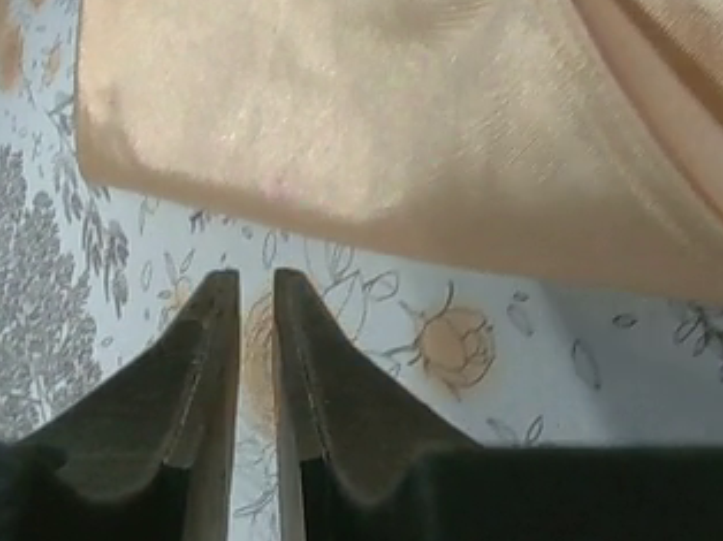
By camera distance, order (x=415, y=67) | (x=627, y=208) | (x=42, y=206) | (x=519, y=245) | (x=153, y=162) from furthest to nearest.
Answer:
(x=42, y=206) > (x=153, y=162) > (x=415, y=67) > (x=519, y=245) > (x=627, y=208)

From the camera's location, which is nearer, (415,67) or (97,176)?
(415,67)

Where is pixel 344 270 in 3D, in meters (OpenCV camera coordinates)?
(-0.005, 0.000, 0.220)

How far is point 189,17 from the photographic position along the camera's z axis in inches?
10.10

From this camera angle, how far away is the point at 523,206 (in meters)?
0.173

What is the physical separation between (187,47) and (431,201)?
4.06 inches

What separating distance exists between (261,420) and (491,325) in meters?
0.077

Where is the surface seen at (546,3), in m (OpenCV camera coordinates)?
(0.037, -0.053, 0.179)

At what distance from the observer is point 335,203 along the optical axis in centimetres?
22.2

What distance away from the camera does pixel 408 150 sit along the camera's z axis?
20.3 centimetres

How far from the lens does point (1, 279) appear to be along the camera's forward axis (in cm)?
37.2

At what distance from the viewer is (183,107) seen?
253 millimetres

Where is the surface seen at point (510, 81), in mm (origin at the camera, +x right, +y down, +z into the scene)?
(30, -38, 184)

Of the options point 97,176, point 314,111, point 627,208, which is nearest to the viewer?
point 627,208

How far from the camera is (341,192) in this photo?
0.218m

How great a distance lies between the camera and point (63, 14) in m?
0.351

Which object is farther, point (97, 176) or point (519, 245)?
point (97, 176)

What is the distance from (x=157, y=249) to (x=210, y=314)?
16.6cm

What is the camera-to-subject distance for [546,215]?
0.168 meters

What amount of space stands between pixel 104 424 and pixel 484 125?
12.1cm

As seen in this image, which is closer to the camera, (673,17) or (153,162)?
(673,17)

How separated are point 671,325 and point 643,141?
0.033 metres
